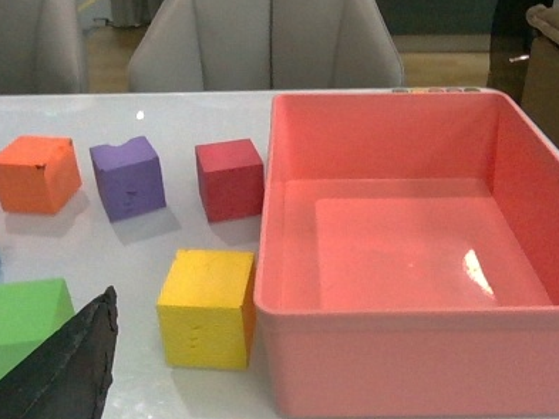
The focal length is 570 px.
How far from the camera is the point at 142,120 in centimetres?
80.3

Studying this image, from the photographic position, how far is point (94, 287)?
504mm

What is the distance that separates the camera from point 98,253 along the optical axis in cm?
54.5

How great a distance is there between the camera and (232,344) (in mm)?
406

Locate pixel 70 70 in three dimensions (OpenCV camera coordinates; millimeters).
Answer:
(-372, -248, 991)

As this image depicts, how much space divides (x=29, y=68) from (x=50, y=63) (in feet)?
0.263

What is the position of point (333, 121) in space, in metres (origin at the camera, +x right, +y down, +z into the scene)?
(0.058, -0.096, 0.610)

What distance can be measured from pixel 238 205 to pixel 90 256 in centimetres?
15.0

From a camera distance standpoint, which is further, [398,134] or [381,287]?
[398,134]

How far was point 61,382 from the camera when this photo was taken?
80 millimetres

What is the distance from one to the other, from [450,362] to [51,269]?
36.2cm

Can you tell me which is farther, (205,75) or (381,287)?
(205,75)

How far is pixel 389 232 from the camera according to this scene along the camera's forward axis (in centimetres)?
56.1

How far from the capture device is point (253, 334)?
442mm

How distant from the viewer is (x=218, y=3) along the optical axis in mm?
1040

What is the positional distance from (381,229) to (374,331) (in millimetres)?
246

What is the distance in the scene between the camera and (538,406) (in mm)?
377

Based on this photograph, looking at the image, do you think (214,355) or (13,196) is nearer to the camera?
(214,355)

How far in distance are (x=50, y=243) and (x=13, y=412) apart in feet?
1.716

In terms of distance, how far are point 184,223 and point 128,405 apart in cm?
21.9

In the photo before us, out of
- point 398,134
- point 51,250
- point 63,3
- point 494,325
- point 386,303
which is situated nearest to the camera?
point 494,325

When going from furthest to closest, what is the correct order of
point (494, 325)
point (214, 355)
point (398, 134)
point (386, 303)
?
point (398, 134) → point (386, 303) → point (214, 355) → point (494, 325)

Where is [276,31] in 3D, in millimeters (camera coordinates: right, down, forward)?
(-6, -342, 1070)
